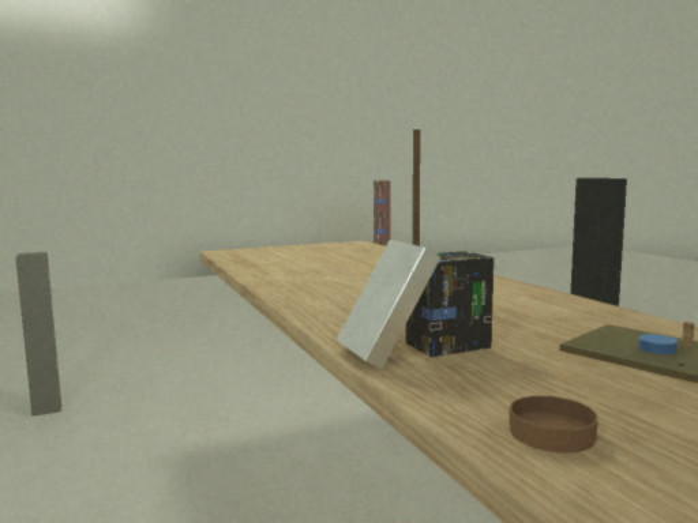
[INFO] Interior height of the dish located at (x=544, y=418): 1.5 centimetres
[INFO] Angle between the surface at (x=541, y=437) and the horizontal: 88 degrees
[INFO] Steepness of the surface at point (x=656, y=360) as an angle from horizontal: 4 degrees
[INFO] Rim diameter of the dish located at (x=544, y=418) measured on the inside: 7.0 centimetres
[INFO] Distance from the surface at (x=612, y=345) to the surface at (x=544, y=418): 25.9 centimetres
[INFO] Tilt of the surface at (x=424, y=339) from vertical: 0 degrees
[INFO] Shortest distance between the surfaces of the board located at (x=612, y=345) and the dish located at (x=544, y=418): 18.7 centimetres
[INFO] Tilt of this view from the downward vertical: 81 degrees
